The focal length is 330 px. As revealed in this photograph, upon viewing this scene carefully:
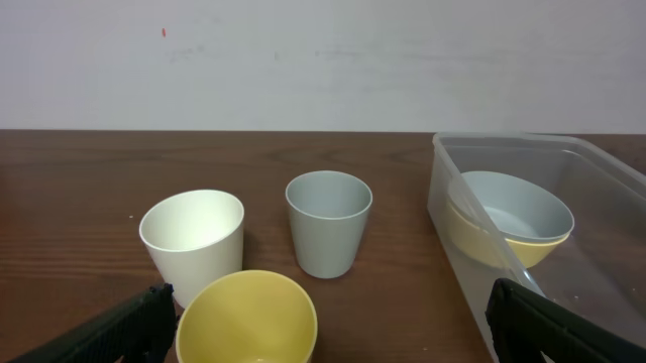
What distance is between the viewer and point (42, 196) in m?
0.41

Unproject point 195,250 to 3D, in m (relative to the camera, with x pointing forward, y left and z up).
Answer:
(0.227, 0.091, -0.047)

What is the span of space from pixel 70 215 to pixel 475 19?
24.55 inches

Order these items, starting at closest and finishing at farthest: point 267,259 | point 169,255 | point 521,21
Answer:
point 169,255
point 267,259
point 521,21

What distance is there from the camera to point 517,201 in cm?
36.9

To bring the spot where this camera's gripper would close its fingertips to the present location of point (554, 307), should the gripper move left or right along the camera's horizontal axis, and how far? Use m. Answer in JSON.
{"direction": "right", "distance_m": 0.048}

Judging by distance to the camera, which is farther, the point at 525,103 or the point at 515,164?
the point at 525,103

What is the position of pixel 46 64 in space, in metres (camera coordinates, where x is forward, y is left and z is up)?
(0.515, 0.443, 0.188)

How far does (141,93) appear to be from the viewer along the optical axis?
0.55m

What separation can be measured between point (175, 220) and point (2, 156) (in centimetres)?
42.1

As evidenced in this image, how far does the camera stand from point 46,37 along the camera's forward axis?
0.49 metres

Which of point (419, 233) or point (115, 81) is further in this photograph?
point (115, 81)

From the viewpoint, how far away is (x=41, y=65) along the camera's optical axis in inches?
20.31

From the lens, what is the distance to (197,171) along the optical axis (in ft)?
1.55

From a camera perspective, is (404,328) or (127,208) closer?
(404,328)

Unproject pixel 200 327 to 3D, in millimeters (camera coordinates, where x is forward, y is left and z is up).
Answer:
(196, 75, -87)

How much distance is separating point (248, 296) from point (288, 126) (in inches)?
16.39

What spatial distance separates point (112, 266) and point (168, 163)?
0.673 feet

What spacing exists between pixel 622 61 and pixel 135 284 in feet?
2.58

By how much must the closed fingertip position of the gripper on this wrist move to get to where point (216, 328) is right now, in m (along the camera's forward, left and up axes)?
(0.115, 0.069, -0.061)

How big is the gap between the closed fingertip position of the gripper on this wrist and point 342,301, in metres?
0.21

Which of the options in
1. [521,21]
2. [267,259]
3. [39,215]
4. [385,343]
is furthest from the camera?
[521,21]

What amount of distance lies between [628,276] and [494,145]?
6.89 inches

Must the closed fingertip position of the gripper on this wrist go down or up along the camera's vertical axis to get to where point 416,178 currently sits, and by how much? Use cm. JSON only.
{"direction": "up", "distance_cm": 3.9}

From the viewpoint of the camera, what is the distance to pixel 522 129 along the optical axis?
0.62 m

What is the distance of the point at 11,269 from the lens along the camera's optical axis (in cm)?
30.9

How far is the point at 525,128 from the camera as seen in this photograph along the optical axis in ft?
2.02
